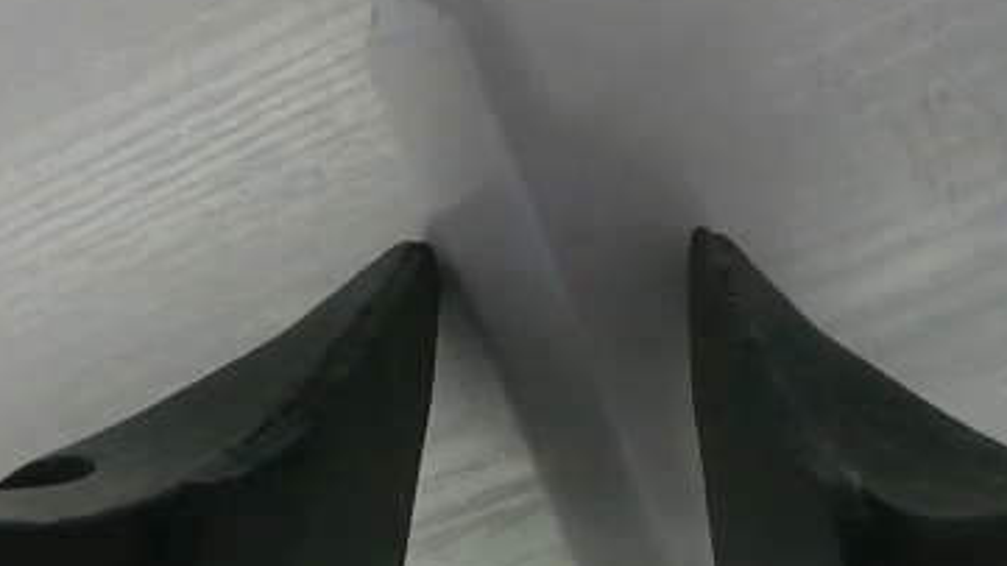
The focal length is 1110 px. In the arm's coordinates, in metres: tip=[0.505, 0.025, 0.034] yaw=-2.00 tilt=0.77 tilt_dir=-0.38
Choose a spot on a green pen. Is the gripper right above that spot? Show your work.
Green pen: at (520, 313)
Where the gripper would land: (562, 259)
Offset right in the image ≈ -0.007 m
Offset up in the image ≈ -0.007 m
Image right, in the arm's axes = (cos(yaw), sin(yaw)) = (cos(-2.00), sin(-2.00)) = (-0.416, -0.909)
Image up, in the arm's axes = (-sin(yaw), cos(yaw)) = (0.909, -0.416)
Move = offset right * image right + offset up * image up = -0.007 * (-0.416, -0.909) + (-0.007) * (0.909, -0.416) = (-0.003, 0.009) m
Target = tip + move = (0.505, 0.025) + (-0.003, 0.009) = (0.502, 0.034) m
Length of the move = sqrt((-0.003)^2 + 0.009^2) = 0.009 m
Lined up (within 0.02 m)? 0.009 < 0.02, so yes
